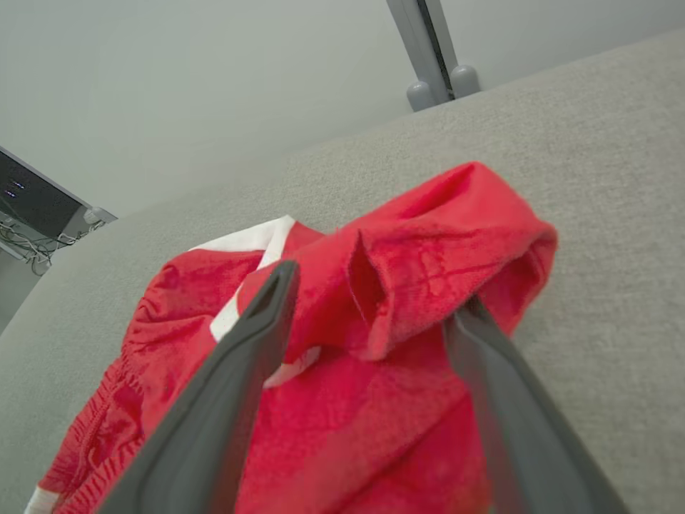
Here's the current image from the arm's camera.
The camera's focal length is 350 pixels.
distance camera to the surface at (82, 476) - 186 mm
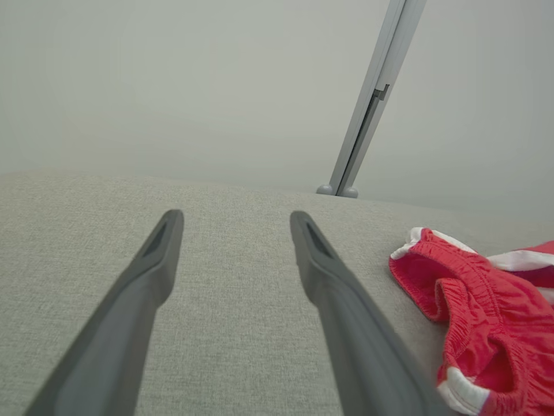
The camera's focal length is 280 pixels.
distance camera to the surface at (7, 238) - 246 mm
